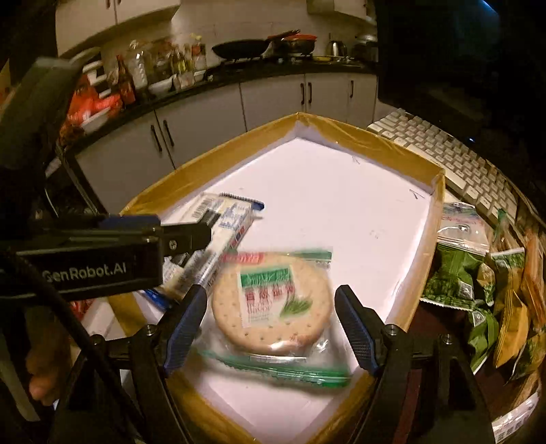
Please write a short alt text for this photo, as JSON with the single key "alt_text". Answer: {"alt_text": "A robot gripper reaches into a bin holding packaged food, with kitchen cabinets in the background."}
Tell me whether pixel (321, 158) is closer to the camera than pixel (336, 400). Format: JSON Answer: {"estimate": false}
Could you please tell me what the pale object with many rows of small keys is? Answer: A computer keyboard
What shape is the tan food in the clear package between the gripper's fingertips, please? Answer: Round
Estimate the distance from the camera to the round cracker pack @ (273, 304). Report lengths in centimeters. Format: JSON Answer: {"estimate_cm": 10.3}
